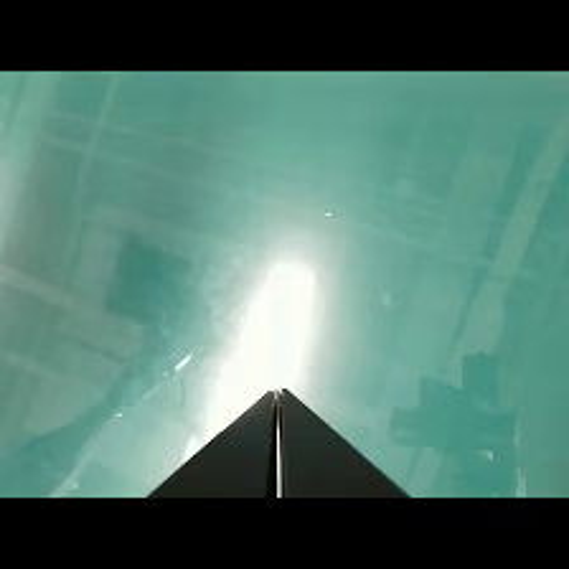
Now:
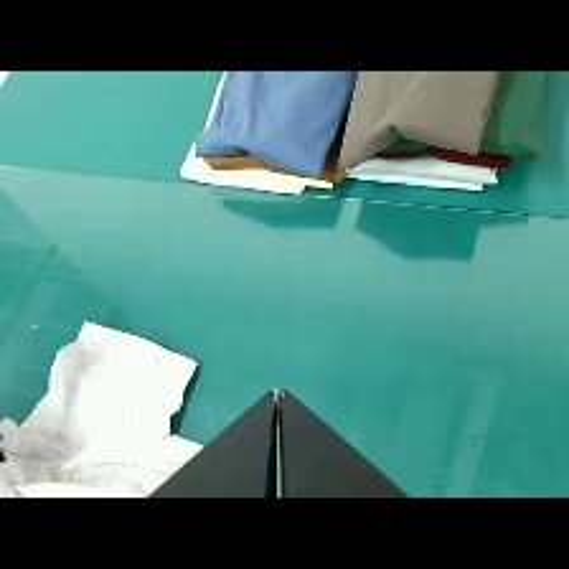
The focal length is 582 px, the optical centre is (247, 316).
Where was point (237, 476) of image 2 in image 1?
on the gripper
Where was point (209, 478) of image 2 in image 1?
on the gripper
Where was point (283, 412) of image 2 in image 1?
on the gripper
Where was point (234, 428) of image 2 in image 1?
on the gripper
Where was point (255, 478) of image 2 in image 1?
on the gripper
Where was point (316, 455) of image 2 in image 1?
on the gripper
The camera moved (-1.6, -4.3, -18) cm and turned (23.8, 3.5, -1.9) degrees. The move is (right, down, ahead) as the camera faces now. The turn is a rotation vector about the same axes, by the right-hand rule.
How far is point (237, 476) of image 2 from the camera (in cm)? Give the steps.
In image 1: it moves with the camera, so can't triangulate
Depth by eye ≈ 11.4 cm
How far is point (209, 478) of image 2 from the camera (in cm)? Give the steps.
In image 1: it moves with the camera, so can't triangulate
Depth by eye ≈ 11.3 cm
